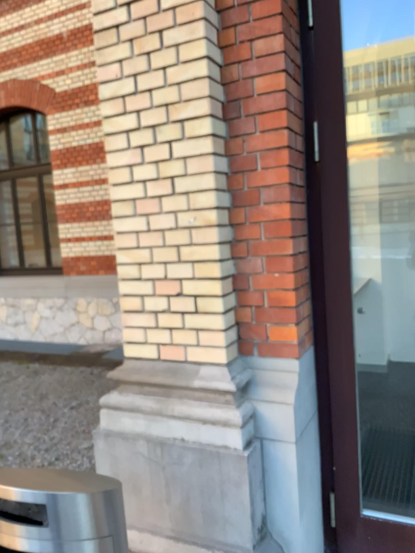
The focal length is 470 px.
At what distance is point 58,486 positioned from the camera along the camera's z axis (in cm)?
127

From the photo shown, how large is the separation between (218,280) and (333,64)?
102cm

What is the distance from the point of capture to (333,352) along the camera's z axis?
2.01 m

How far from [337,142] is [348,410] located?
3.79 feet

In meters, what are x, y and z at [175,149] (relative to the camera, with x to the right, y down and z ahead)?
(-0.13, -0.49, 1.87)

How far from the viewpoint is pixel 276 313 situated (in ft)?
6.18

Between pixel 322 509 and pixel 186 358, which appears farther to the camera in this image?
pixel 322 509

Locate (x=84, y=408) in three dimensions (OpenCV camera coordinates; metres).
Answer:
(-1.17, 1.32, 4.45)

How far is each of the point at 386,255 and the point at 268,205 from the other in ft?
10.4

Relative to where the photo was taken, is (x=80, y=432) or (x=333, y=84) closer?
(x=333, y=84)

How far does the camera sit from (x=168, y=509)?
6.36 ft

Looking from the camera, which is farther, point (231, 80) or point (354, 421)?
point (354, 421)

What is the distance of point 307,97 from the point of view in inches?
76.9

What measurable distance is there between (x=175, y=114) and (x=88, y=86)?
47cm

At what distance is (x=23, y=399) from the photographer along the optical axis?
15.3 feet

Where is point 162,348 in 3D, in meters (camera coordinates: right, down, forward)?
(-0.19, 0.33, 2.01)

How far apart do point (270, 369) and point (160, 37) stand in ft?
4.57

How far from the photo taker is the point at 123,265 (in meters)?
2.06

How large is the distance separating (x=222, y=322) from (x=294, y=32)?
3.93 ft

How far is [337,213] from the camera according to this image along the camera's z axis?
1962 mm

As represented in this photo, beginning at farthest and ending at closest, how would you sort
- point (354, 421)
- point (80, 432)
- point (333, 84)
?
point (80, 432)
point (354, 421)
point (333, 84)

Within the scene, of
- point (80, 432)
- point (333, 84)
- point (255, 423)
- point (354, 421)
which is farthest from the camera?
point (80, 432)

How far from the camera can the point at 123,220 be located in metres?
2.02
